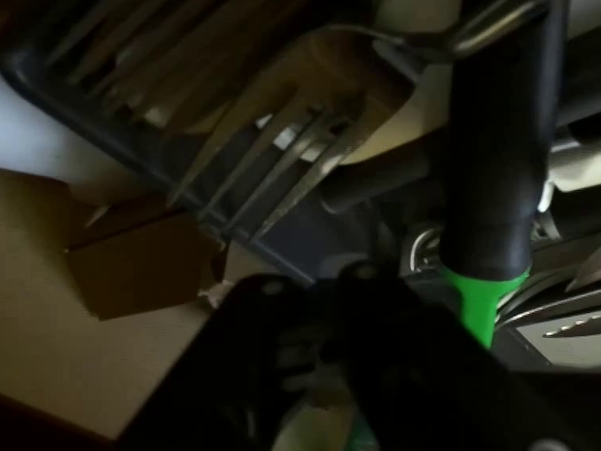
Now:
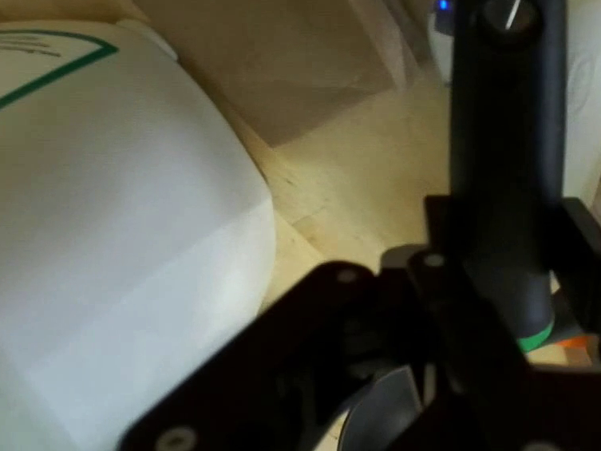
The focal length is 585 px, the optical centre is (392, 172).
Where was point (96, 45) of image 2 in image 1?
out of view
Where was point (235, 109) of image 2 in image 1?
out of view
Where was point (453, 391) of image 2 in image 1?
on the gripper
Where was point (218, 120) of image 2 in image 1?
out of view
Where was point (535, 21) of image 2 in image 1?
moved
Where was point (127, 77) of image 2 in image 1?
out of view
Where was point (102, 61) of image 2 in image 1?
out of view
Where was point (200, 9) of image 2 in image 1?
out of view
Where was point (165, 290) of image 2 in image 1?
out of view
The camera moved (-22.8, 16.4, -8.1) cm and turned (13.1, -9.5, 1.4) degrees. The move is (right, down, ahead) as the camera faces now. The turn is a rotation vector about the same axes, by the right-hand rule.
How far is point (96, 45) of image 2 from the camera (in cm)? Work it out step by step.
In image 1: out of view, so can't triangulate
Depth by eye ≈ 19.0 cm
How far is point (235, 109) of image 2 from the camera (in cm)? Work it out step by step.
In image 1: out of view, so can't triangulate
Depth by eye ≈ 22.5 cm
